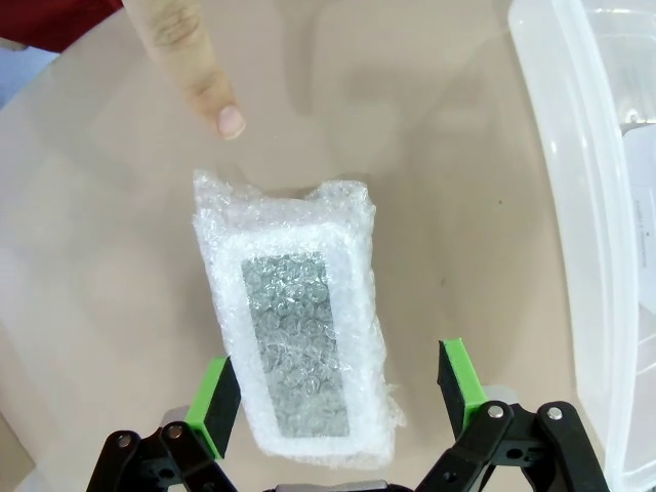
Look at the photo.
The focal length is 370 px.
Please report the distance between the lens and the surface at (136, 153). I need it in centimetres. 22.0 cm.
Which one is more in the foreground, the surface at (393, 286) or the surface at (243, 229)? The surface at (243, 229).
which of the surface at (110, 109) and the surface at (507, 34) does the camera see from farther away The surface at (110, 109).
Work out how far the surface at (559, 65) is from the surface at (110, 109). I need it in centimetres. 30.2 cm.
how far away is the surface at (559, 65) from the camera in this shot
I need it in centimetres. 18.5 cm.
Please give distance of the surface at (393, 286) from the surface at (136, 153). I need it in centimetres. 19.0 cm.
